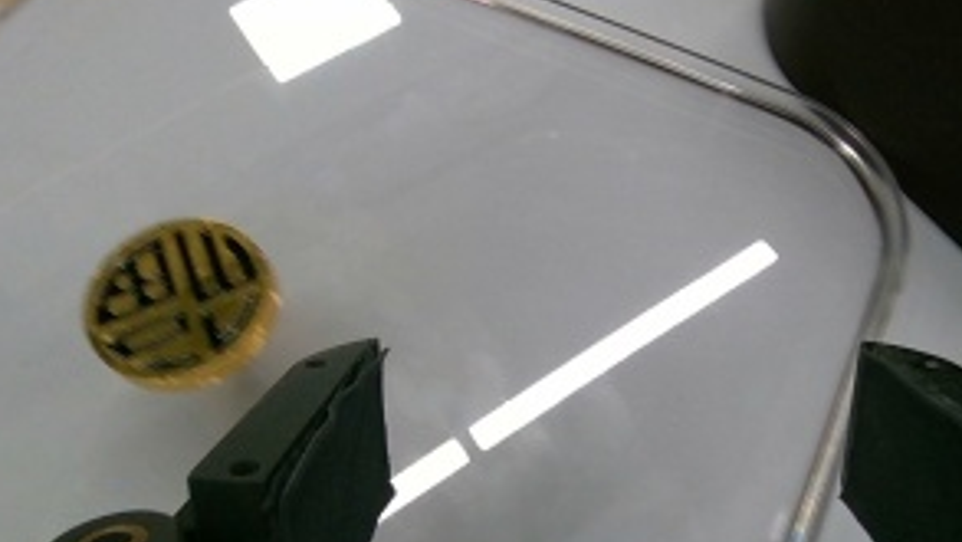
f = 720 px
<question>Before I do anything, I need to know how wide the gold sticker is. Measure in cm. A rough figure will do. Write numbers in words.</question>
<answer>three centimetres</answer>
